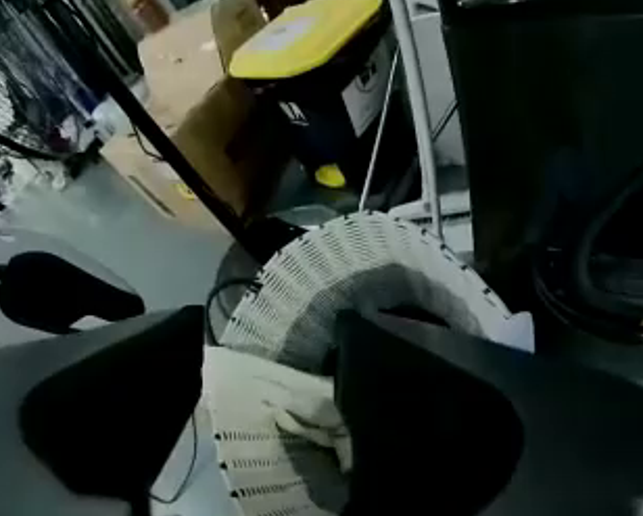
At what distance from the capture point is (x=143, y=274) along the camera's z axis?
1.221 metres

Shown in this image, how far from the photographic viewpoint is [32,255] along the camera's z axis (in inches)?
6.31

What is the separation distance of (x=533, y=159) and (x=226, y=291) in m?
0.917

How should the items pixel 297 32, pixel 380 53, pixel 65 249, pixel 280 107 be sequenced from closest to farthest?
pixel 65 249 → pixel 297 32 → pixel 380 53 → pixel 280 107

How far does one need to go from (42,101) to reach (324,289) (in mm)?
2980

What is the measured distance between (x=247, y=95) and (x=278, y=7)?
0.681 m

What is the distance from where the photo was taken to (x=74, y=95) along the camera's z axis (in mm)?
1776

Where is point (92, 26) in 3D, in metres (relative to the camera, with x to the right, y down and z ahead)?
(-1.493, -1.435, 1.341)

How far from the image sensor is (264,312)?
0.527m

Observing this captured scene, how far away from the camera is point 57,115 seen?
1912mm

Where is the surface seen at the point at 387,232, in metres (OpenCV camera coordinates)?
(0.105, -0.038, 0.510)

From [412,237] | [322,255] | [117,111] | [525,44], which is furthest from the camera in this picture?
[117,111]

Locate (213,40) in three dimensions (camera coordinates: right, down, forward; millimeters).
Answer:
(-336, -681, 802)

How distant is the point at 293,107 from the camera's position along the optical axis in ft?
2.550

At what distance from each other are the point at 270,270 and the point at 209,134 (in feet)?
1.916

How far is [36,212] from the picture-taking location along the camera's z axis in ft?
7.202

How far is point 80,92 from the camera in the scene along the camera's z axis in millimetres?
1793

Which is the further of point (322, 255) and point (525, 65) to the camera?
point (322, 255)

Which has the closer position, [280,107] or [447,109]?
[447,109]

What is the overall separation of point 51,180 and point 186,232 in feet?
7.869

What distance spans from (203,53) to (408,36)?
0.804m

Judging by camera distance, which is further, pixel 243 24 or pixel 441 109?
pixel 243 24

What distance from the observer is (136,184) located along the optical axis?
1070mm
